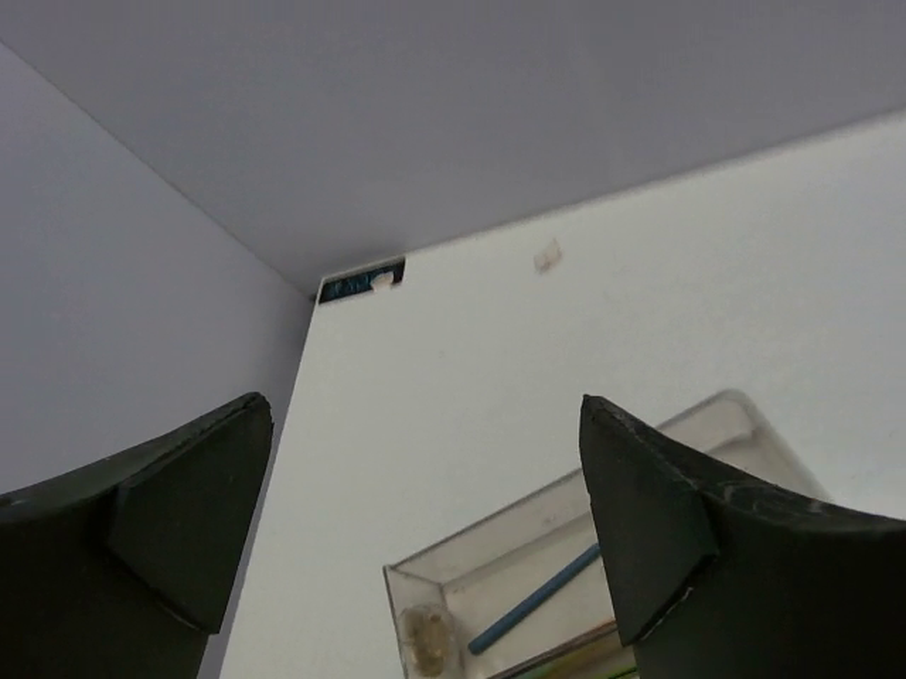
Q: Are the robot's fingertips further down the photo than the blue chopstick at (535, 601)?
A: No.
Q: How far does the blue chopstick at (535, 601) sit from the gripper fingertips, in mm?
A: About 245mm from the blue chopstick at (535, 601).
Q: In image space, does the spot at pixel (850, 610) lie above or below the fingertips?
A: In the photo, the spot at pixel (850, 610) is below the fingertips.
